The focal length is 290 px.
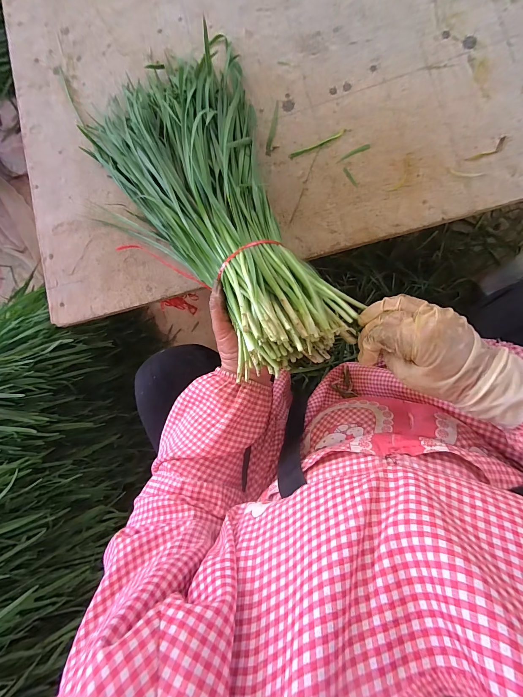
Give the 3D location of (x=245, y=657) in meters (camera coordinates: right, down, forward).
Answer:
(-0.008, 0.161, 0.153)

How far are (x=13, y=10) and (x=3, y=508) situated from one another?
2.620 feet

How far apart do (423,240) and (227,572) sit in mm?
799

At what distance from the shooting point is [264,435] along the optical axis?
0.38m

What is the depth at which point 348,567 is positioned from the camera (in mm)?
159

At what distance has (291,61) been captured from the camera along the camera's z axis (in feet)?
1.37

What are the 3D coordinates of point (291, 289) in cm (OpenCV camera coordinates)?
(2.9, -5.7, 28.4)

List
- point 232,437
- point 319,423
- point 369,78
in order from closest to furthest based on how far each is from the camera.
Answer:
1. point 232,437
2. point 319,423
3. point 369,78

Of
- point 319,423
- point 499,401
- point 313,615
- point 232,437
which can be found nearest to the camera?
point 313,615

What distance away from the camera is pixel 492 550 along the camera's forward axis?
0.16 metres

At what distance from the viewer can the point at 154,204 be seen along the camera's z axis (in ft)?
1.14

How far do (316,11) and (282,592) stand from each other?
26.13 inches

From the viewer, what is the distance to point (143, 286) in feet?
1.42

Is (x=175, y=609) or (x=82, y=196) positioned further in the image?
(x=82, y=196)

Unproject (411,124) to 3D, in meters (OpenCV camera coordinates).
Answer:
(0.197, -0.293, 0.385)

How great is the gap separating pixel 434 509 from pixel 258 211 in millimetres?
301

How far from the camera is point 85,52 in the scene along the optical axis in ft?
1.54

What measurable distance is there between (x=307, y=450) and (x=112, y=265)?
1.252 feet

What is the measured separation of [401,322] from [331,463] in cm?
14.3

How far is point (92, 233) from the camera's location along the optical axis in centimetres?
44.9

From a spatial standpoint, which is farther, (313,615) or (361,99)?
(361,99)

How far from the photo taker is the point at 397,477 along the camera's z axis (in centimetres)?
19.6

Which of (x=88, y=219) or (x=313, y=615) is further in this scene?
(x=88, y=219)
